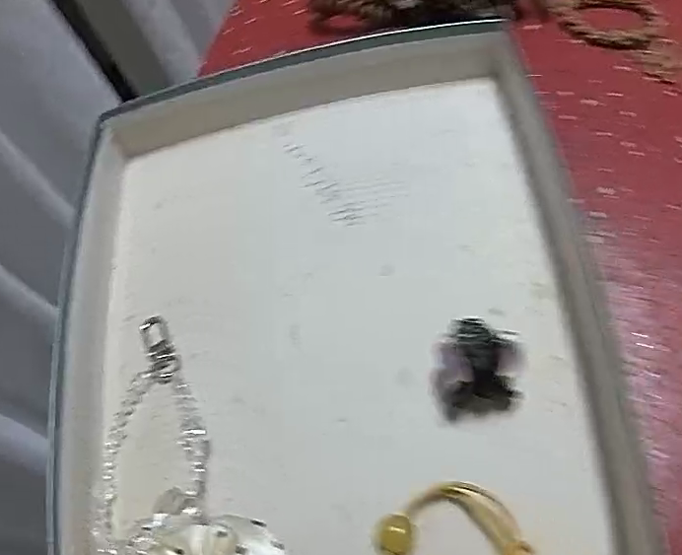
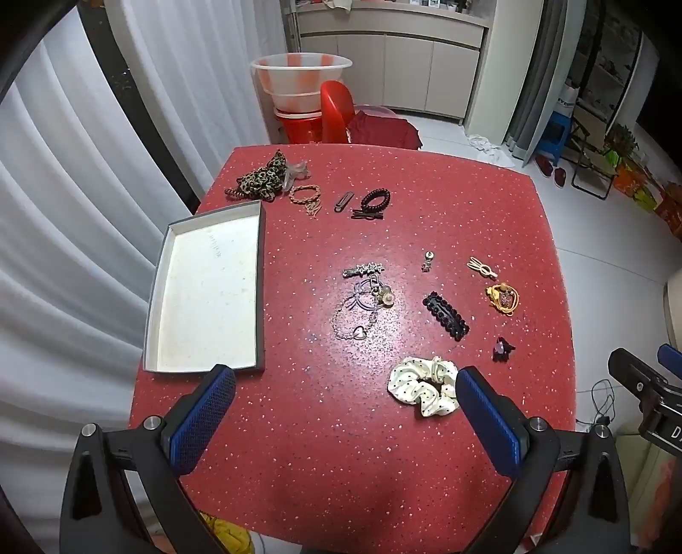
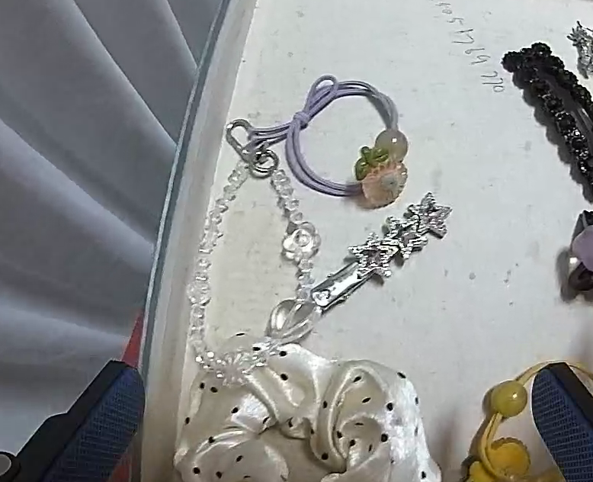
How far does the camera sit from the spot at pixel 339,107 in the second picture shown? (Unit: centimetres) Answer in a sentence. The spot at pixel 339,107 in the second picture shown sits about 78.3 cm away.
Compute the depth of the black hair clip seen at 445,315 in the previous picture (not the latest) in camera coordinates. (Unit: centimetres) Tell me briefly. 36.3 cm.
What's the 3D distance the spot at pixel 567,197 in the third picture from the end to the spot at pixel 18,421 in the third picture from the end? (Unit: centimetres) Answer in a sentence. They're about 42.7 cm apart.
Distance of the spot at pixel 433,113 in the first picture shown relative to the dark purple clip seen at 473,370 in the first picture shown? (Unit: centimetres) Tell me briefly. Roughly 14.3 cm in a straight line.
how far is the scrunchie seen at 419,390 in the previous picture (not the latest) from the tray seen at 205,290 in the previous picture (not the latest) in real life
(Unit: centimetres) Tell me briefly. Best guess: 36.6 cm.
